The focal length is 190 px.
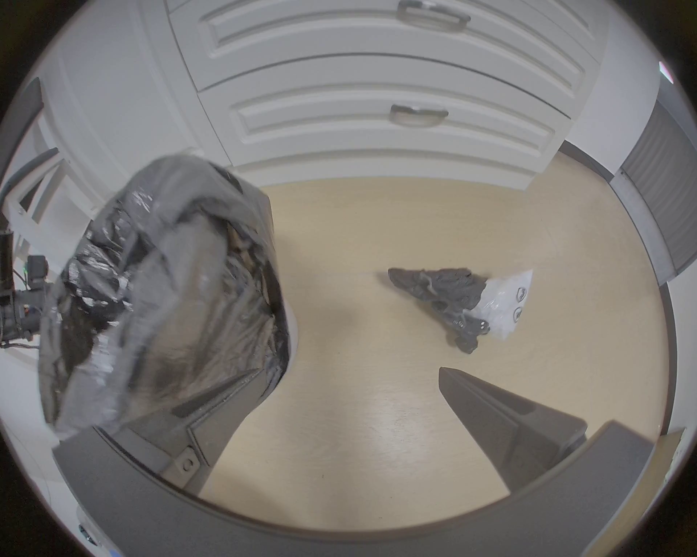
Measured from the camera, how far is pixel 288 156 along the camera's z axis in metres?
0.358

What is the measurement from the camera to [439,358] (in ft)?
0.845

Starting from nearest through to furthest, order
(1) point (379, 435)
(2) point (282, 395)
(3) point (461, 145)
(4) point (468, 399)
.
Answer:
(4) point (468, 399) < (1) point (379, 435) < (2) point (282, 395) < (3) point (461, 145)

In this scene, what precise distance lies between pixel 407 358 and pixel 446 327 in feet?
0.267

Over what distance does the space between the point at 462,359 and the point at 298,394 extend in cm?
25.6

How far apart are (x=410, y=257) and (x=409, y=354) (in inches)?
6.56

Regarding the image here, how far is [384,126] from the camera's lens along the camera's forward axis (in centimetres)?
29.9

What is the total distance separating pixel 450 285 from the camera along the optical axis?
7.99 inches

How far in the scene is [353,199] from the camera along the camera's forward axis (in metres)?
0.396

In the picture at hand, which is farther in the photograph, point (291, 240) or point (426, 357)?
point (291, 240)

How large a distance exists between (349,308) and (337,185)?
29.3 centimetres

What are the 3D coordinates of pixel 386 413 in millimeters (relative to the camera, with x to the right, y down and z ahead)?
(54, 192, 231)

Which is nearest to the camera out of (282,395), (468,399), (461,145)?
(468,399)

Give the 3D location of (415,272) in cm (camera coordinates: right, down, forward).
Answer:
(8.7, -0.8, 23.8)

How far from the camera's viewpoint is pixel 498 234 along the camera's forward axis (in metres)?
0.348

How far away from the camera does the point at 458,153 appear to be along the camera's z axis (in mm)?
338

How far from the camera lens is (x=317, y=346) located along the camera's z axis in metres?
0.276

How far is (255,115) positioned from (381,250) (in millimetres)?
356

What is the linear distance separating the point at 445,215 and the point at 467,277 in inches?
8.55

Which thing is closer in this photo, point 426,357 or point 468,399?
point 468,399

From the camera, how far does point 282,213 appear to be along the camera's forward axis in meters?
0.389

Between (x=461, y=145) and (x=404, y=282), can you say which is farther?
(x=461, y=145)

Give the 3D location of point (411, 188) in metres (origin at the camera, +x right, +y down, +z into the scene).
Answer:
(0.147, -0.213, 0.405)
